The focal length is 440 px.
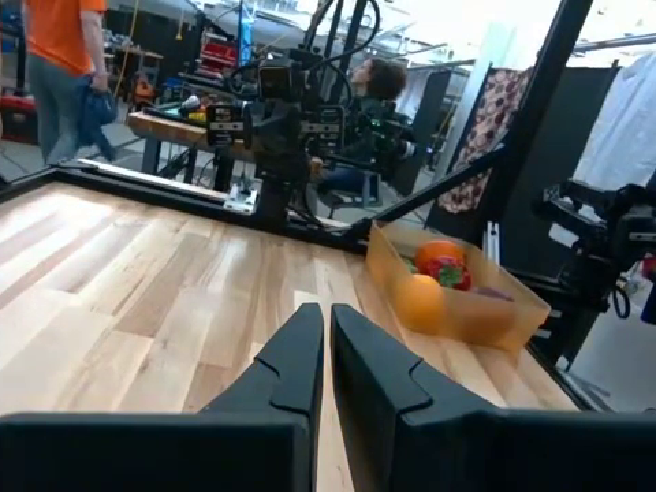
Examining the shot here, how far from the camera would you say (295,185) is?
0.746 meters

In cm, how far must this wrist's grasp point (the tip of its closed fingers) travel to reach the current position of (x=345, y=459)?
25.8

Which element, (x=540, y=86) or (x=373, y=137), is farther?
(x=373, y=137)

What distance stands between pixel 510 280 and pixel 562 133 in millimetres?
2937

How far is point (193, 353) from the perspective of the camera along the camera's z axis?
0.390m

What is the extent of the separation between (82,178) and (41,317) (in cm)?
41.2

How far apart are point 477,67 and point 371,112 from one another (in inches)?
107.97

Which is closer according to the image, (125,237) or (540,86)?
(125,237)

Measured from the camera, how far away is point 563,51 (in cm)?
69.8

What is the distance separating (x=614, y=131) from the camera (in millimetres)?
2872

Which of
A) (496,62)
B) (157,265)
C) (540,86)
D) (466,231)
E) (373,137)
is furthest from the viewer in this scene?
(496,62)

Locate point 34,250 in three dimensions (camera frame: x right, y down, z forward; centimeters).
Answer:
(-33.1, 0.5, 47.0)

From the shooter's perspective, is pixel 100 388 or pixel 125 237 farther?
pixel 125 237

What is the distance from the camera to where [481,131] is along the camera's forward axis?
12.107ft

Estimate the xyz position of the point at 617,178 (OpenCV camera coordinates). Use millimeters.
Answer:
(1652, -389, 2678)

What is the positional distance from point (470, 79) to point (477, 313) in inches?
167.83

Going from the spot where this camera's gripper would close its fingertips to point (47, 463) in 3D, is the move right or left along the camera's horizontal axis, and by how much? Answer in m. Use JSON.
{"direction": "left", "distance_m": 0.023}

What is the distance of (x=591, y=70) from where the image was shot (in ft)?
10.596

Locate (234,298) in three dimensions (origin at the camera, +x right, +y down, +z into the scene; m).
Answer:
(-0.109, 0.061, 0.507)

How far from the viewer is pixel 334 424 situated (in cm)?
36.0

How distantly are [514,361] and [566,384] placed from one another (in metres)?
0.059

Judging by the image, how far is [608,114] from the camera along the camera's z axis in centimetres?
300.2

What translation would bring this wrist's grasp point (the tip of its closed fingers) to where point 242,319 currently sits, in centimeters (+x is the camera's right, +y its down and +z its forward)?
(-9.3, 5.8, 36.0)

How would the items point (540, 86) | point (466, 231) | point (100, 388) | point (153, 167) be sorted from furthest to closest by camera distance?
point (153, 167)
point (466, 231)
point (540, 86)
point (100, 388)

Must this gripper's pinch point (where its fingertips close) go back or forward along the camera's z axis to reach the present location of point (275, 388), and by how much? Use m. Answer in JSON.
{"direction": "back", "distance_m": 0.046}

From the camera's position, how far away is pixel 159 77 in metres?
4.349

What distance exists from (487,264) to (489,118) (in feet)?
10.976
